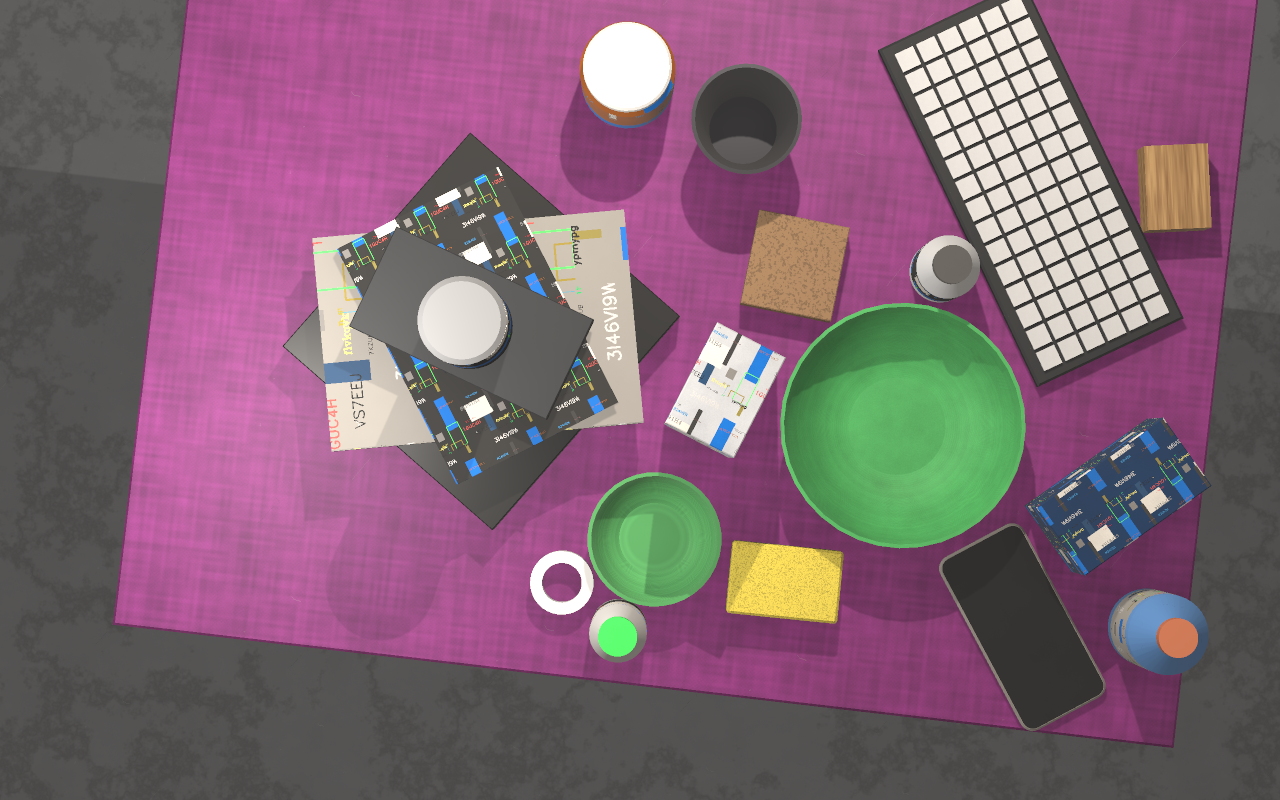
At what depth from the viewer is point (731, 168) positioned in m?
2.486

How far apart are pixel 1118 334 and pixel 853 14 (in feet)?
1.102

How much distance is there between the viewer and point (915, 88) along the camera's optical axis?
2563 millimetres

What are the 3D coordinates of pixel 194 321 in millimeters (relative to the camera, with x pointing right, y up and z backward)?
(-361, 64, -2577)

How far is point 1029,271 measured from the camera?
2560 millimetres

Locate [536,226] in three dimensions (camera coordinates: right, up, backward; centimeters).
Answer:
(-8.2, 13.7, -251.2)

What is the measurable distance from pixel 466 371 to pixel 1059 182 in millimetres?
506

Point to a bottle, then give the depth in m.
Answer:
[618,630], 2.429 m

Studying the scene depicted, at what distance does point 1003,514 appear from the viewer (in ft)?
8.445

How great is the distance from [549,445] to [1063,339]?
42.3cm

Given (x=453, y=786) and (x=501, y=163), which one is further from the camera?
(x=453, y=786)

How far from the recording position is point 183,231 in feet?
8.458

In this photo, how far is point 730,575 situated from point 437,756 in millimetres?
912

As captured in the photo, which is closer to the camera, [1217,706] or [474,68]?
[474,68]

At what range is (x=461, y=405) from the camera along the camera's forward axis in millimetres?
2499

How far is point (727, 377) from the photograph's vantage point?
2411 mm

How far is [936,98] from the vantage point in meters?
2.563
